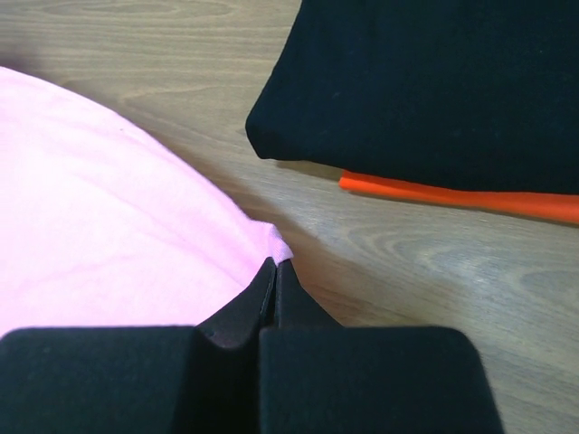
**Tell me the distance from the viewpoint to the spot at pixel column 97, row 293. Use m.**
0.282

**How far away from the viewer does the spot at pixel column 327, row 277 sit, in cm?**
22.6

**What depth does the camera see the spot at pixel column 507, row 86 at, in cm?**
17.0

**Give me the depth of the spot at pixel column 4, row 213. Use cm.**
33.7

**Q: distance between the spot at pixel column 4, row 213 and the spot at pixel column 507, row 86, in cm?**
41.7

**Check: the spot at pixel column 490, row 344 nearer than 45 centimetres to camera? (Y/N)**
Y

